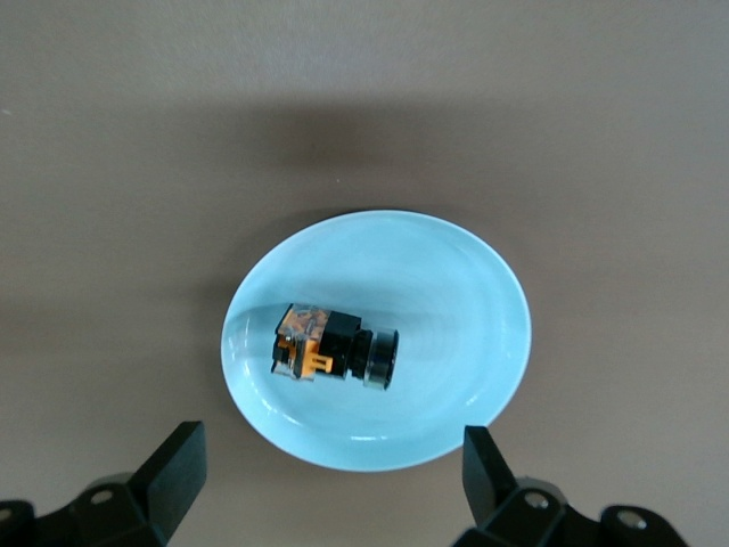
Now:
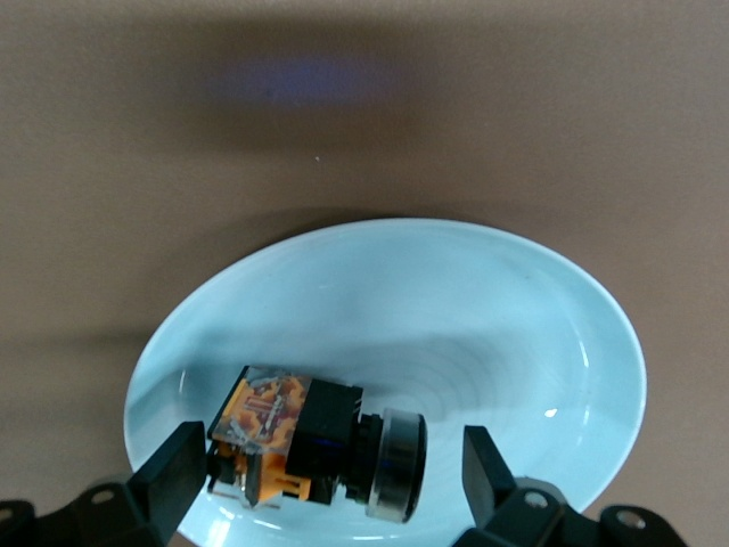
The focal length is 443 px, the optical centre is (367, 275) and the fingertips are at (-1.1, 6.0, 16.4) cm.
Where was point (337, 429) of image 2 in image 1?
[347, 332]
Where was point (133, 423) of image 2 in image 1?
[227, 333]
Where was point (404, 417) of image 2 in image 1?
[386, 331]
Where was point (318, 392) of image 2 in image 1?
[335, 316]
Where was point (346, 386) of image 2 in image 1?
[352, 315]
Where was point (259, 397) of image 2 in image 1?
[301, 318]
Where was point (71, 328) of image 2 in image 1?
[193, 278]
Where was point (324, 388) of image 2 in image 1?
[338, 315]
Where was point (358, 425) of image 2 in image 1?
[358, 333]
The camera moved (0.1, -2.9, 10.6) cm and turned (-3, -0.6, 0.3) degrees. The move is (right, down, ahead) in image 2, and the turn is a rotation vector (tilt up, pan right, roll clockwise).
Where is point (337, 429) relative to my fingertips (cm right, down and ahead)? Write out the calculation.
Same point in image 1: (347, 332)
Lens distortion: small
Corrected for the turn = (347, 332) rotated by (3, 0.6, -0.3) degrees = (352, 309)
Disparity in y = 309 - 429 = -120 px
Pixels from centre = 309 - 275 = 34 px
Depth = (focal length * move down - pixels from centre * move ahead) / disparity = (443 * (-2.9) - 34 * 10.6) / (-120) = (-1284.7 - 360.4) / (-120) = -1645.1 / (-120) = 13.7 cm
Right of the camera = (x - centre x) * depth / focal length = (337 - 367) * 13.7 / 443 = -0.9 cm
Down from the camera = (y - centre y) * depth / focal length = (429 - 275) * 13.7 / 443 = 4.8 cm
Offset = (right, down, depth) - fingertips = (-0.9, 4.8, 13.7) - (-1.1, 6.0, 16.4) = (0.2, -1.2, -2.7) cm
Is that point where the fingertips would close? maybe
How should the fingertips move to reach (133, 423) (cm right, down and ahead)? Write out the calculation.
Same point in image 1: (227, 333)
Lens distortion: small
Corrected for the turn = (227, 333) rotated by (3, 0.6, -0.3) degrees = (233, 310)
Disparity in y = 310 - 423 = -113 px
Pixels from centre = 310 - 275 = 35 px
Depth = (focal length * move down - pixels from centre * move ahead) / disparity = (443 * (-2.9) - 35 * 10.6) / (-113) = (-1284.7 - 371) / (-113) = -1655.7 / (-113) = 14.7 cm
Right of the camera = (x - centre x) * depth / focal length = (133 - 367) * 14.7 / 443 = -7.8 cm
Down from the camera = (y - centre y) * depth / focal length = (423 - 275) * 14.7 / 443 = 4.9 cm
Offset = (right, down, depth) - fingertips = (-7.8, 4.9, 14.7) - (-1.1, 6.0, 16.4) = (-6.7, -1.1, -1.7) cm
Is that point where the fingertips would close? no
